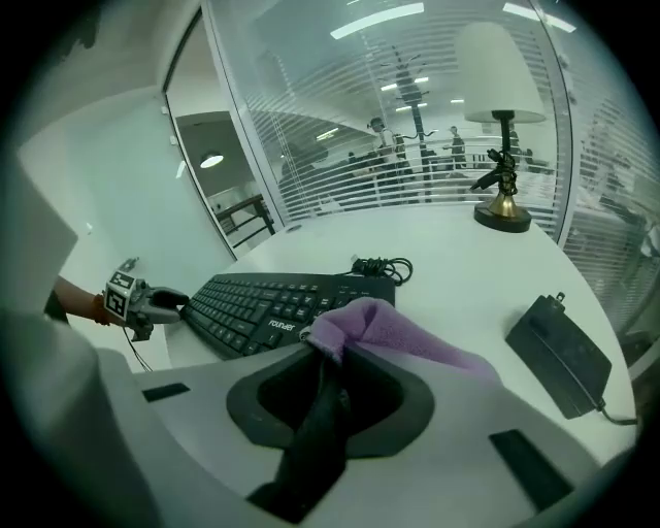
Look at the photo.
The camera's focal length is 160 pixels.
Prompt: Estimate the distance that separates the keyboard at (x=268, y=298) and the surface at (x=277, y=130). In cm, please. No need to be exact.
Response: 63

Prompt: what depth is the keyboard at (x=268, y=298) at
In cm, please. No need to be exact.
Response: 21

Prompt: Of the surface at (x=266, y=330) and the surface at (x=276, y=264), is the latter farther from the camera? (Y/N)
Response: Y.

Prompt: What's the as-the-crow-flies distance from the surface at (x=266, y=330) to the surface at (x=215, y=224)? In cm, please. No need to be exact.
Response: 148

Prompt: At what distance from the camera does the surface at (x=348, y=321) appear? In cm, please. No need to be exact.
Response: 11

